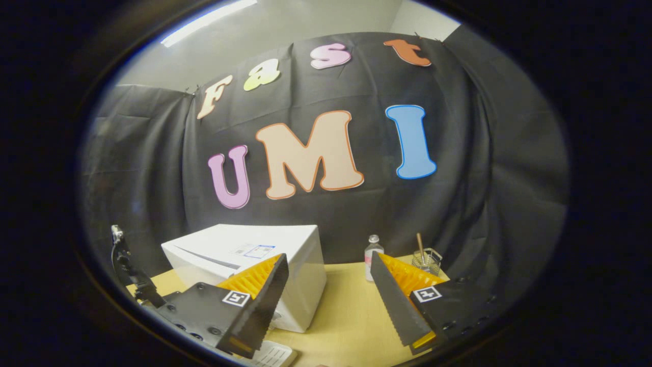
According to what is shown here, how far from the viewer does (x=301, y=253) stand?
322 millimetres

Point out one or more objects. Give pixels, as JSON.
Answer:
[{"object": "little clear bottle", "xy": [374, 246]}]

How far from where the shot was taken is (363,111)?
52.0 cm

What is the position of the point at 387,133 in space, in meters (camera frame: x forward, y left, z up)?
(0.514, -0.210, 0.209)

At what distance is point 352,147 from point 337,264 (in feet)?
1.66

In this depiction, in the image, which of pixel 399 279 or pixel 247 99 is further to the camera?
pixel 247 99

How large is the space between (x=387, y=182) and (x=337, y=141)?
23.2 cm

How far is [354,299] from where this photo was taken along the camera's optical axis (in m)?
0.36

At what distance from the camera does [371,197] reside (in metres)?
0.54

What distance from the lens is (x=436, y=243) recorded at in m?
0.52

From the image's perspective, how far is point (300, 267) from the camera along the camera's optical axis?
0.30 meters

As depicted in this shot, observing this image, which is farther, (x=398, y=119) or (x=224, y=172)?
(x=224, y=172)

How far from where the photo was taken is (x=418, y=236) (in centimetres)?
45.9

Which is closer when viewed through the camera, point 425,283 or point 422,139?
point 425,283

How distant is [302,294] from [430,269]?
0.36m

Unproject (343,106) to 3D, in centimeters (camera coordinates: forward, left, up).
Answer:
(53.1, -6.0, 33.5)

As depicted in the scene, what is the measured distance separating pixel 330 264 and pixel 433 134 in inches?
27.39

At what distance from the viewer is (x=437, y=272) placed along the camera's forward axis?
339mm
